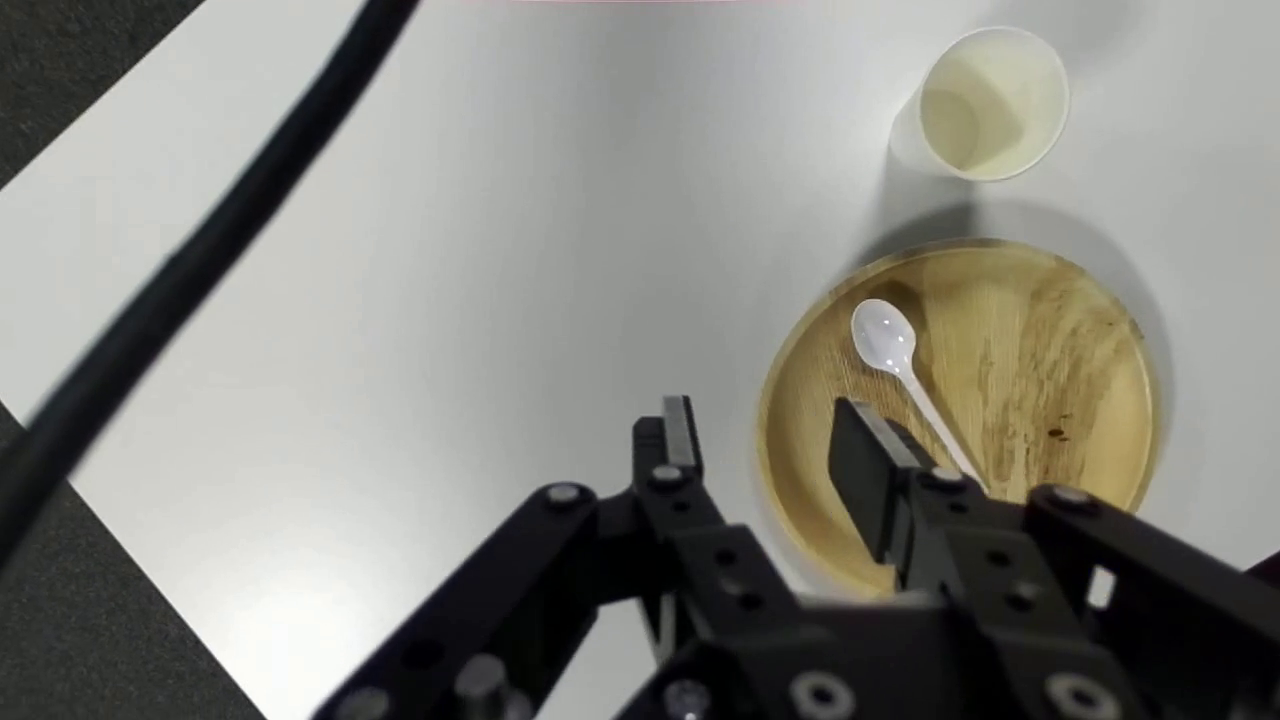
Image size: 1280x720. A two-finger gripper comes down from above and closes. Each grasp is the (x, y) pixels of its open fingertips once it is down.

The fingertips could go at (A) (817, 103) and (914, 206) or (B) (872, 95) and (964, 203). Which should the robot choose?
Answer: B

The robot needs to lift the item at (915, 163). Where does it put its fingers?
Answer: [[892, 164], [934, 137]]

